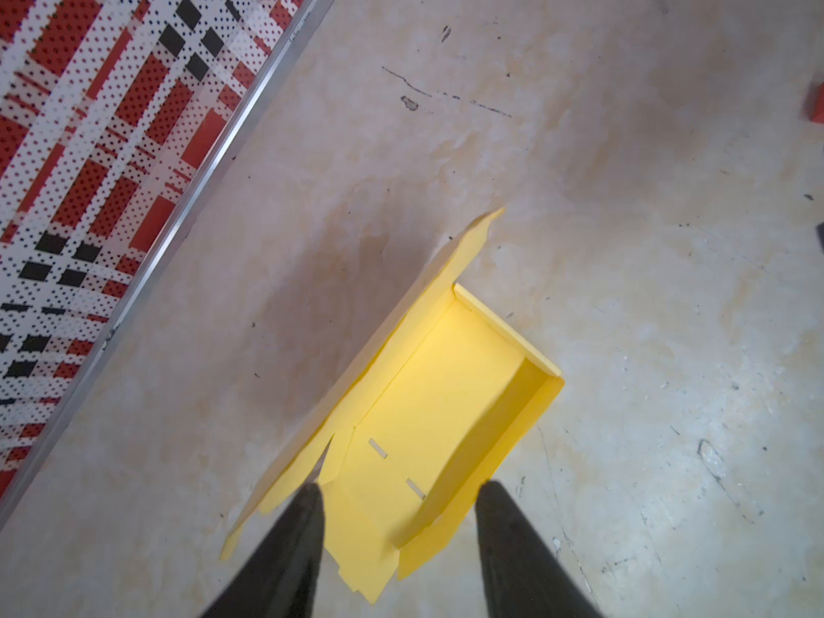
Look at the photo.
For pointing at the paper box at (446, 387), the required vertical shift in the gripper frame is down.
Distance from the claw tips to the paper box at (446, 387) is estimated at 8.5 inches.
